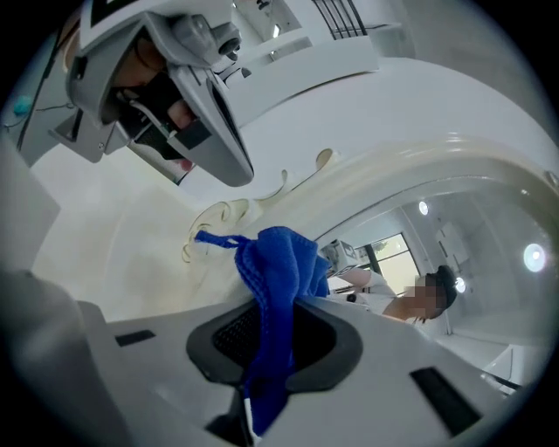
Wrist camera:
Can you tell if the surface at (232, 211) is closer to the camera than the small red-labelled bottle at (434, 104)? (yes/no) not in this picture
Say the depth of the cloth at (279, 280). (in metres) 0.086 metres
